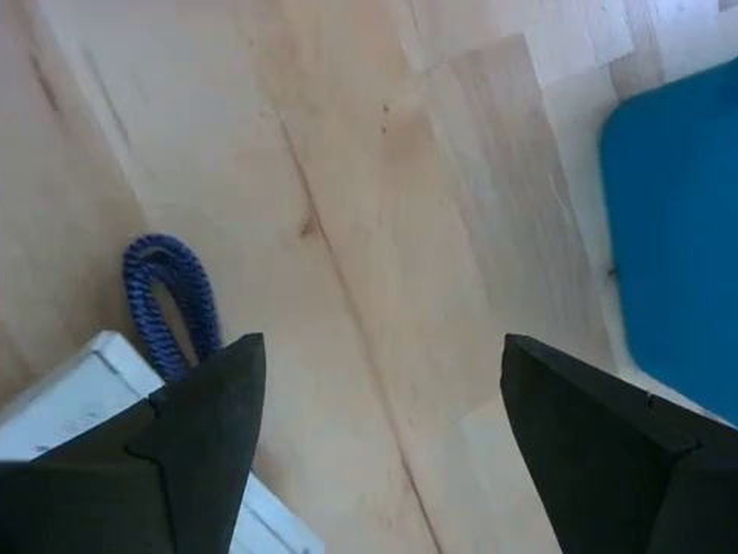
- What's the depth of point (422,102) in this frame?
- About 15.7 cm.
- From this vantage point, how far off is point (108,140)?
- About 12.7 cm.
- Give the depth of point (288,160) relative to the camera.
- About 14.5 cm.
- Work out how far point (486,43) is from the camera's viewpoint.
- About 16.3 cm.
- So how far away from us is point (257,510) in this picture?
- About 12.5 cm.
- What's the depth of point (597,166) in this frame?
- About 18.5 cm.
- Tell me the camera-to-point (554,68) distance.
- About 17.3 cm.
